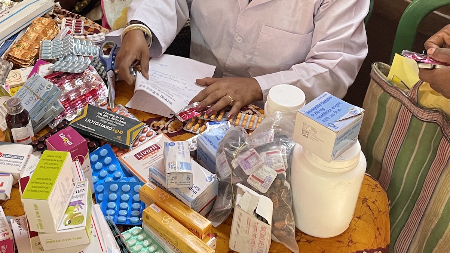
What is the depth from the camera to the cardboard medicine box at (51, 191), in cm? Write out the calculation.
Edges: (66, 151), (31, 230)
Physical size across the line of sight ≈ 15.2 cm
Apparent size = sqrt((66 - 31)^2 + (230 - 151)^2) = 86 px
Focal length ≈ 490 px
Depth = focal length * physical size / apparent size = 490 * 15.2 / 86 = 86.6 cm
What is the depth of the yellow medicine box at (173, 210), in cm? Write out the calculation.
Edges: (140, 187), (209, 232)
Physical size across the line of sight ≈ 17.3 cm
Apparent size = sqrt((209 - 140)^2 + (232 - 187)^2) = 82 px
Depth = focal length * physical size / apparent size = 490 * 17.3 / 82 = 103.4 cm
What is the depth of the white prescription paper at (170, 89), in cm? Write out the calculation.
Edges: (136, 72), (200, 92)
Physical size across the line of sight ≈ 20.0 cm
Apparent size = sqrt((200 - 136)^2 + (92 - 72)^2) = 67 px
Depth = focal length * physical size / apparent size = 490 * 20.0 / 67 = 146.3 cm
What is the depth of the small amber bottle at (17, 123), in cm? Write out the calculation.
Edges: (13, 97), (23, 144)
Physical size across the line of sight ≈ 12.0 cm
Apparent size = sqrt((23 - 13)^2 + (144 - 97)^2) = 48 px
Depth = focal length * physical size / apparent size = 490 * 12.0 / 48 = 122.5 cm
